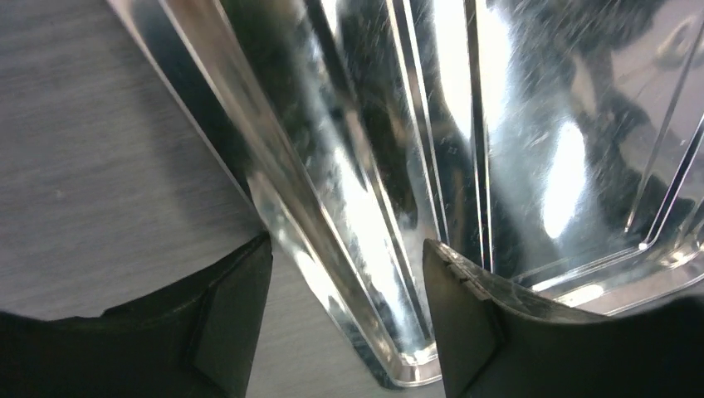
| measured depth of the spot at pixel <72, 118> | 0.102 m |
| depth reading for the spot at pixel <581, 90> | 0.134 m |
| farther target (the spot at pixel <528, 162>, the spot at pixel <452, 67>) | the spot at pixel <528, 162> |
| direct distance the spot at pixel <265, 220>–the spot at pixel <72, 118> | 0.066 m |
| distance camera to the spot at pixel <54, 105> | 0.099 m |
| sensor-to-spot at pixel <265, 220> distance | 0.135 m |
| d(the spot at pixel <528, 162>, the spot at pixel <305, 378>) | 0.193 m |
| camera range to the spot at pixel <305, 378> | 0.239 m |
